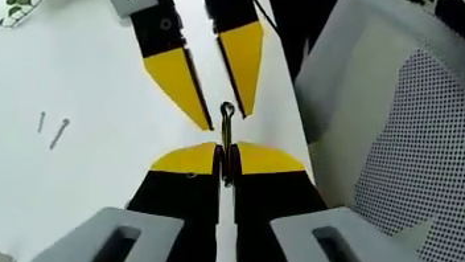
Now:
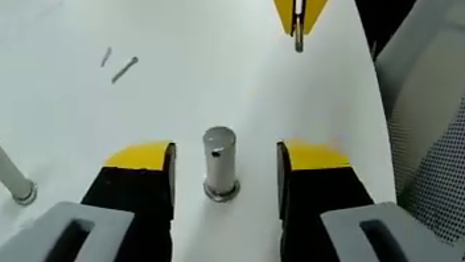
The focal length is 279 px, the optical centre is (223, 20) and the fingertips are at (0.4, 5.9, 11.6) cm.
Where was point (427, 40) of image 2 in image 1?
[347, 56]
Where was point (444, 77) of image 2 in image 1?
[367, 93]
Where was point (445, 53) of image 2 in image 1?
[365, 72]
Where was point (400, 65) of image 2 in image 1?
[323, 83]
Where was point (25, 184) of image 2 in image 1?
[6, 259]
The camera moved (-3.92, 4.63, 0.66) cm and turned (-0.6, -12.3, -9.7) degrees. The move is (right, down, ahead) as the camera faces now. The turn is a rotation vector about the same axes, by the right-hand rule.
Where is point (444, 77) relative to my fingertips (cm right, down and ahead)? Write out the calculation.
In image 1: (367, 93)
Lens distortion: large, but it mostly cancels out here
With the camera's turn undone = (367, 93) rotated by (0.6, 12.3, 9.7) degrees = (435, 132)
Disparity in y = 132 - 77 = 55 px
Pixels from centre = 132 - 20 = 112 px
Depth = (focal length · move down - pixels from centre · move ahead) / disparity = (279 · 4.63 - 112 · 0.66) / 55 = (1291.77 - 73.92) / 55 = 1217.85 / 55 = 22.1 cm
Right of the camera ≈ 23.2 cm
Down from the camera ≈ 6.0 cm
Offset = (right, down, depth) - fingertips = (23.2, 6.0, 22.1) - (0.4, 5.9, 11.6) = (22.8, 0.1, 10.5) cm
Between the fingers? no
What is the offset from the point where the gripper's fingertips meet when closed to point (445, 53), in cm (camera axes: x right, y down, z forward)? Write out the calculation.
In image 1: (365, 72)
Lens distortion: large, but it mostly cancels out here
With the camera's turn undone = (365, 72) rotated by (0.6, 12.3, 9.7) degrees = (437, 108)
Disparity in y = 108 - 53 = 55 px
Pixels from centre = 108 - 20 = 88 px
Depth = (focal length · move down - pixels from centre · move ahead) / disparity = (279 · 4.63 - 88 · 0.66) / 55 = (1291.77 - 58.08) / 55 = 1233.69 / 55 = 22.4 cm
Right of the camera ≈ 23.4 cm
Down from the camera ≈ 3.5 cm
Offset = (right, down, depth) - fingertips = (23.4, 3.5, 22.4) - (0.4, 5.9, 11.6) = (23.0, -2.4, 10.8) cm
Between the fingers? no
